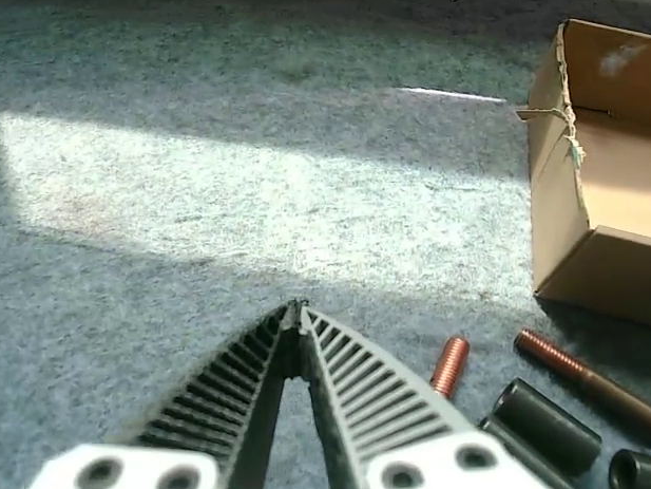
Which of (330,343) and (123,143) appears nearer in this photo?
(330,343)

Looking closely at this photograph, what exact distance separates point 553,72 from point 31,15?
1.102 feet

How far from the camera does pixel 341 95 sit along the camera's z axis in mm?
295

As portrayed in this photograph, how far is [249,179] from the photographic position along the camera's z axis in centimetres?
25.1

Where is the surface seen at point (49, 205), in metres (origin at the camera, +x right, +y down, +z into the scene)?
(-0.134, -0.019, 0.232)

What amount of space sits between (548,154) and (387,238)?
0.303 feet

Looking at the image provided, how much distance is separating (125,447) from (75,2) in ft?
1.183

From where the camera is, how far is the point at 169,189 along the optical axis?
0.797 ft

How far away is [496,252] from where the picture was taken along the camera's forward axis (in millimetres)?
234

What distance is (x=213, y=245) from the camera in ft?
0.739

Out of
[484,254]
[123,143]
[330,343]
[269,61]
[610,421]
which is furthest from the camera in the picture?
[269,61]

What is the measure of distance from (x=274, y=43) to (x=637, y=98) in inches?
9.07

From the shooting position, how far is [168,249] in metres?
0.222

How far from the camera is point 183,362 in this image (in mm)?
192

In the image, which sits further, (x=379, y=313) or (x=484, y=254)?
(x=484, y=254)

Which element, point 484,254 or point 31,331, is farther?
point 484,254

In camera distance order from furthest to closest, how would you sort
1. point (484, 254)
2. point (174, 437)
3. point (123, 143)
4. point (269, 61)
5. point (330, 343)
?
point (269, 61), point (123, 143), point (484, 254), point (330, 343), point (174, 437)

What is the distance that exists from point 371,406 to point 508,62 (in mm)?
309

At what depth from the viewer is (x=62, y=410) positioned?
17.8 centimetres

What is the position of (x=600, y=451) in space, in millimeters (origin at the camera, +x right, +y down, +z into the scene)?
(106, 79, 183)

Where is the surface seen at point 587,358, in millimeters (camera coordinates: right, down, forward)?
(112, 49, 205)

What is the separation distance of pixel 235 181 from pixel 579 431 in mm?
188

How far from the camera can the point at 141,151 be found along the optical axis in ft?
0.843
